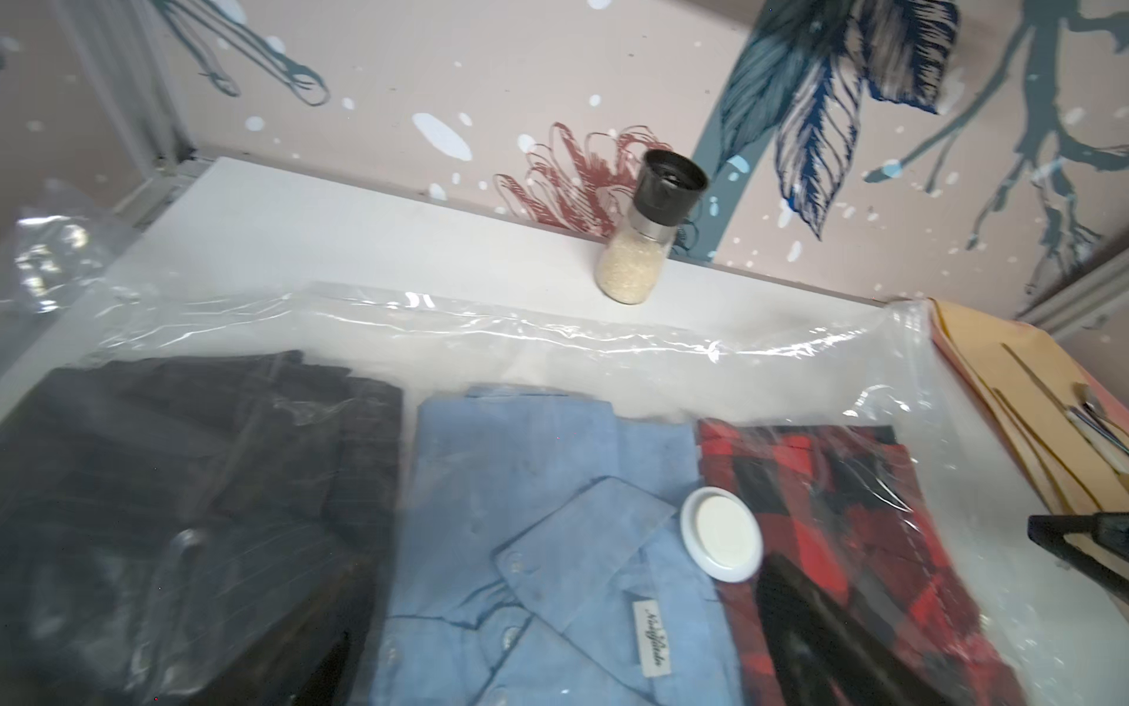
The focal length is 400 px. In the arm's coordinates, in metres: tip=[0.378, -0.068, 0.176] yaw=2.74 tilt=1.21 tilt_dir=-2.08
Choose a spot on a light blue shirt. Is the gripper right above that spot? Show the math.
Light blue shirt: pixel (547, 491)
Spot straight below the gripper: (485, 648)
Error right in the image: about 0.029 m
Error up in the image: about 0.078 m
Image right, in the arm's axes = (cos(yaw), sin(yaw)) = (cos(2.74), sin(2.74)) = (-0.920, 0.391)
Image up, in the arm's axes = (-sin(yaw), cos(yaw)) = (-0.391, -0.920)
Move = error right * image right + error up * image up = 0.029 * (-0.920, 0.391) + 0.078 * (-0.391, -0.920) = (-0.057, -0.060) m
Goal = tip + move = (0.378, -0.068) + (-0.057, -0.060) = (0.321, -0.128) m
Length of the move = sqrt((-0.057)^2 + (-0.060)^2) = 0.083 m
Lined up (within 0.02 m)? 0.083 >= 0.02, so no
